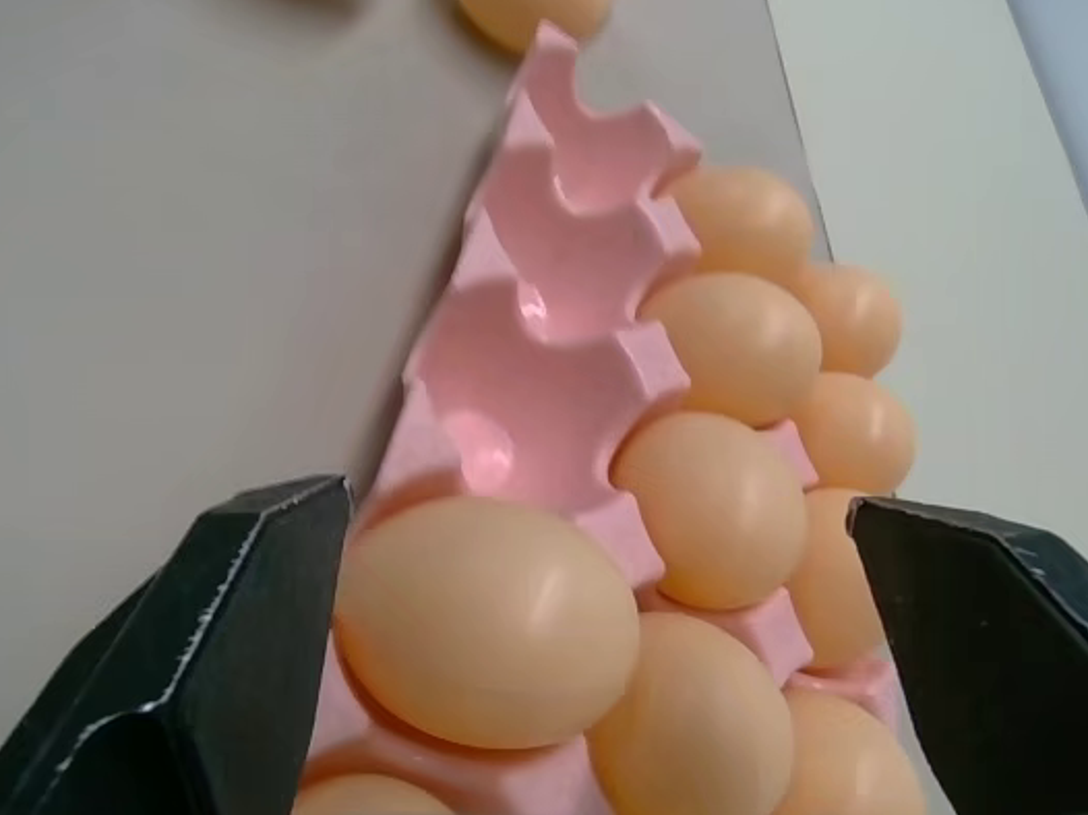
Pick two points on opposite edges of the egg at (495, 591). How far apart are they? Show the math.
Real size: about 3.7 cm
Opposite edges: (457, 743), (517, 505)
Apparent size = sqrt((517 - 457)^2 + (743 - 505)^2) = 245 px
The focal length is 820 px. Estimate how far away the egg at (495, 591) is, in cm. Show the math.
Depth = focal length * real size / apparent size = 820 * 3.7 / 245 = 12.4 cm
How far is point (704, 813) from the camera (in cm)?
13.6
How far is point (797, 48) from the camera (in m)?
0.377
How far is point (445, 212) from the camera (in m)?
0.207
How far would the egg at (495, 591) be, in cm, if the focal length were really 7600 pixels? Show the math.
Depth = focal length * real size / apparent size = 7600 * 3.7 / 245 = 114.8 cm
